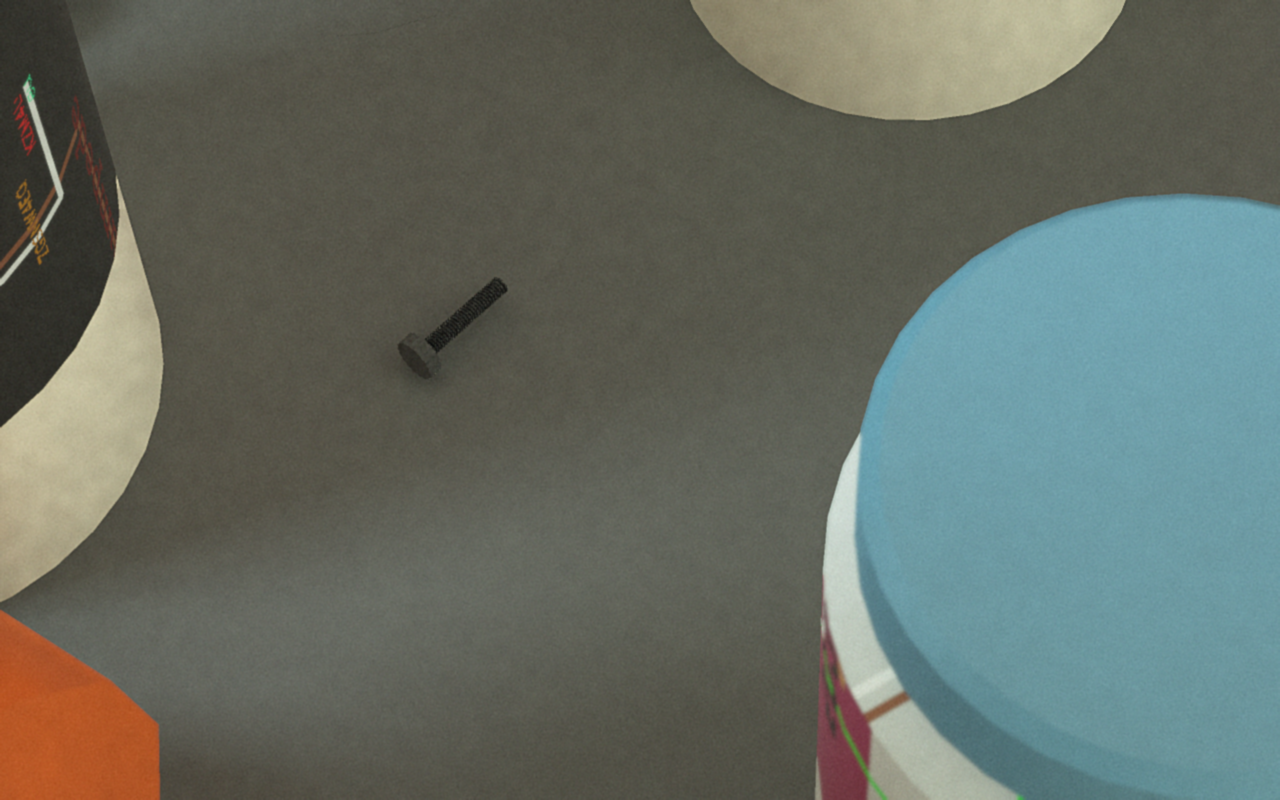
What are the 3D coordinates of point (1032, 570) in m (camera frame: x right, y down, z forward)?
(0.036, 0.016, 0.297)

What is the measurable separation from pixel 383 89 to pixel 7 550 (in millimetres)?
103

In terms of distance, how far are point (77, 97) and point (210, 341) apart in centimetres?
7.2

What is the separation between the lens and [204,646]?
468 mm

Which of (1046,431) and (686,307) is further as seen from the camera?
(686,307)

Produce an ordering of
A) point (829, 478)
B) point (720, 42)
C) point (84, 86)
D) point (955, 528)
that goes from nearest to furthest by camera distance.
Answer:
point (955, 528), point (84, 86), point (829, 478), point (720, 42)

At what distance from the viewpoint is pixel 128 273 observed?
0.466 m

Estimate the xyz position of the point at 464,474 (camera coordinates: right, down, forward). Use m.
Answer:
(-0.026, 0.011, 0.482)

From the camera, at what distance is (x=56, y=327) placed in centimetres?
44.0

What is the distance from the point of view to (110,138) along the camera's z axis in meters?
0.516

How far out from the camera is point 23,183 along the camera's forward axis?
16.34 inches

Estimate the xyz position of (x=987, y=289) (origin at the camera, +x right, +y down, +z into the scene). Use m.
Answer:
(0.034, -0.011, 0.313)

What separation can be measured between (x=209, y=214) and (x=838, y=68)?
10.1 centimetres

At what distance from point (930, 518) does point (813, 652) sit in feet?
0.546

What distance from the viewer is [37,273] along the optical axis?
42.9 cm

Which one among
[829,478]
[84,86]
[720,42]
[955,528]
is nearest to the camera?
[955,528]

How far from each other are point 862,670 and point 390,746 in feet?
0.521

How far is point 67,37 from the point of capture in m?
0.425

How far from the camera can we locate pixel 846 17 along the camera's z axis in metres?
0.493

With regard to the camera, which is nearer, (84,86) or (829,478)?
(84,86)

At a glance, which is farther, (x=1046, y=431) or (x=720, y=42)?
(x=720, y=42)

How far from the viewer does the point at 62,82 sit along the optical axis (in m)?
0.421

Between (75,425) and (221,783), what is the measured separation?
0.179 ft
